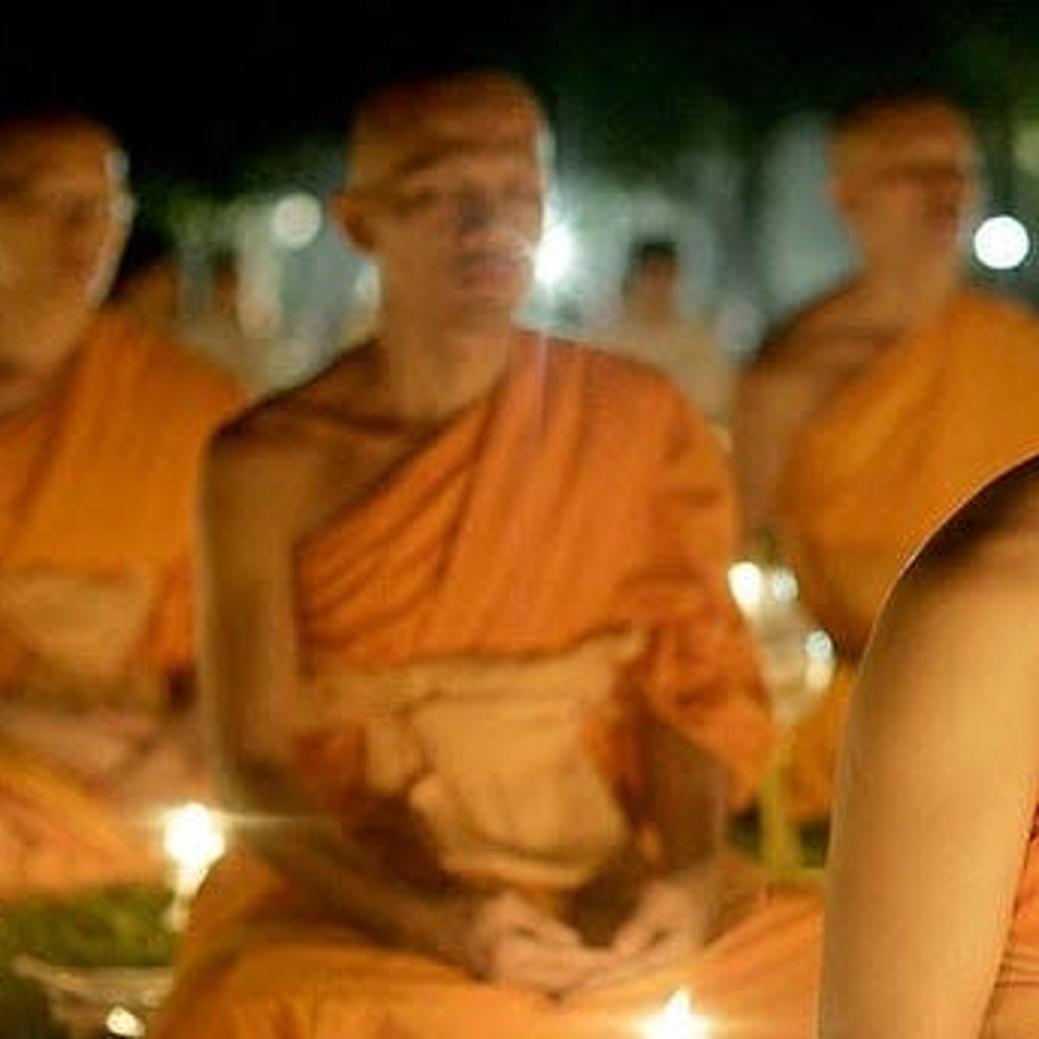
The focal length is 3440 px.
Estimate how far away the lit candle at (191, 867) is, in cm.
764.8
